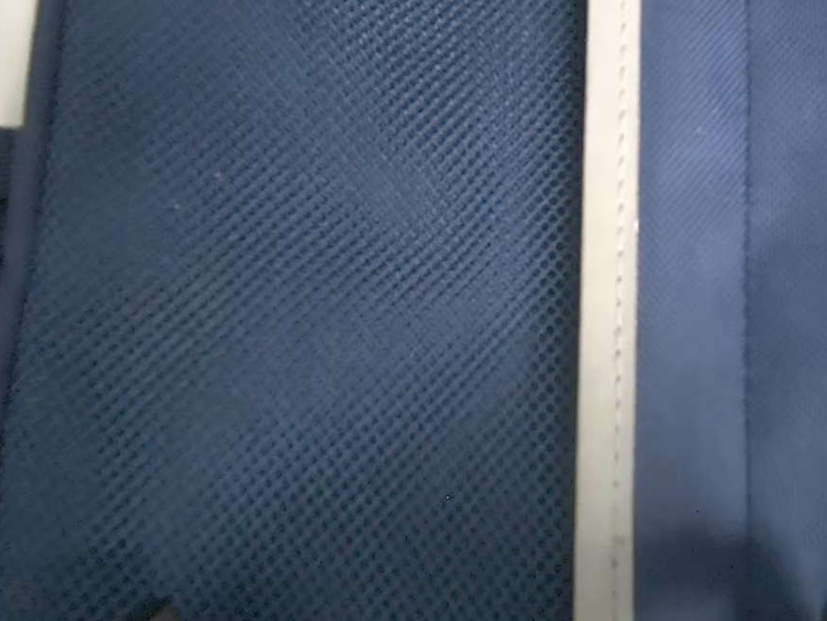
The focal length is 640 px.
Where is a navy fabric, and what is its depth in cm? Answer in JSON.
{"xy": [293, 415], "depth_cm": 10.4}
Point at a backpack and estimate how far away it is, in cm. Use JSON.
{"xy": [508, 284], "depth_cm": 10.4}
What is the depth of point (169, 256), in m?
0.108
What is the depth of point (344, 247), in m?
0.106
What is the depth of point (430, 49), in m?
0.110
